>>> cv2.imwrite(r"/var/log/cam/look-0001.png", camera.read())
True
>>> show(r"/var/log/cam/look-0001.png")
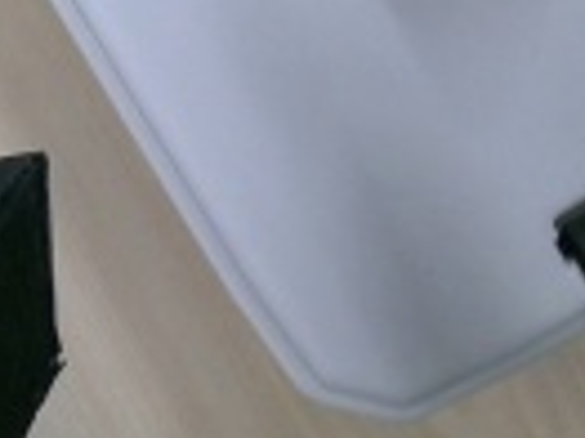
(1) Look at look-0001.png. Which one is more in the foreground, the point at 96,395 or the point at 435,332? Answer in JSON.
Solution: {"estimate": "point at 435,332"}
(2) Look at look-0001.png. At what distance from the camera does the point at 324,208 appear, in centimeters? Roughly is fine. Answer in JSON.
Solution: {"estimate_cm": 17}
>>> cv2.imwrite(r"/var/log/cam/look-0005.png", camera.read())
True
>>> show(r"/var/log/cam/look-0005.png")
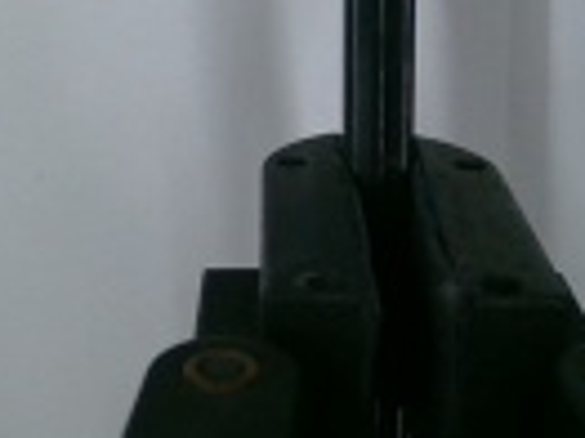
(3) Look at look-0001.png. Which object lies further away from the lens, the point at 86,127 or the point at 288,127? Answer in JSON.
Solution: {"estimate": "point at 86,127"}
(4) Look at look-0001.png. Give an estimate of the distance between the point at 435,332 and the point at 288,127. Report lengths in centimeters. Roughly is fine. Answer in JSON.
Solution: {"estimate_cm": 4}
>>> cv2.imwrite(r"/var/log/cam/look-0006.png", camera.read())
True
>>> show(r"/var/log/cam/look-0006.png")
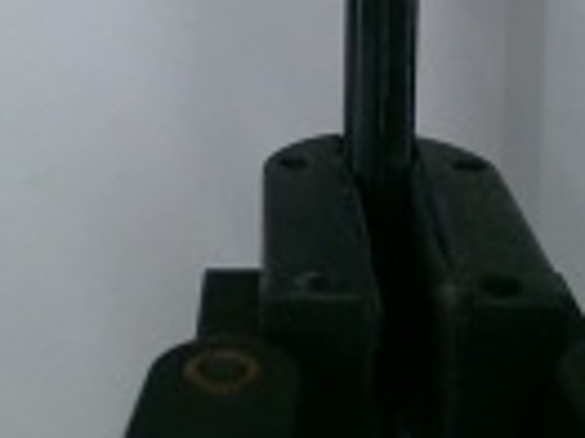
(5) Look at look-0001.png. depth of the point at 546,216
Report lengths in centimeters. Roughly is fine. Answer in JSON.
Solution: {"estimate_cm": 17}
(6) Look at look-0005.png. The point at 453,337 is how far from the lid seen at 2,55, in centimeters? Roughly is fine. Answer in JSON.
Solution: {"estimate_cm": 10}
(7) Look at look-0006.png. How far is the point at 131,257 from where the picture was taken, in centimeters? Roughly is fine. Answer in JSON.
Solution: {"estimate_cm": 16}
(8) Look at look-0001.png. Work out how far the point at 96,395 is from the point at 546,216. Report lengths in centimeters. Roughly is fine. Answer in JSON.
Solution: {"estimate_cm": 19}
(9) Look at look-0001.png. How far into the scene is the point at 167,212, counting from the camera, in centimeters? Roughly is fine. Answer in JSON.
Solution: {"estimate_cm": 32}
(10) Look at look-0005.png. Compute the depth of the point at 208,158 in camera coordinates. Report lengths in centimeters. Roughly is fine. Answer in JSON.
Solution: {"estimate_cm": 16}
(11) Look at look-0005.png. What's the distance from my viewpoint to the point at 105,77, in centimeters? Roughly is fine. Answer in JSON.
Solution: {"estimate_cm": 15}
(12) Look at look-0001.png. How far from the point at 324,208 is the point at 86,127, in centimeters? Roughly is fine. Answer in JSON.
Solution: {"estimate_cm": 16}
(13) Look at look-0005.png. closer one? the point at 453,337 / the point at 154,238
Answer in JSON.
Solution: {"estimate": "point at 453,337"}
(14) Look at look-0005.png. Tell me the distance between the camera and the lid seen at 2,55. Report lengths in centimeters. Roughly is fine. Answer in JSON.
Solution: {"estimate_cm": 15}
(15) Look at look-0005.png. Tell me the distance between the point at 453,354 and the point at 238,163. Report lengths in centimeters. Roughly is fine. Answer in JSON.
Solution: {"estimate_cm": 8}
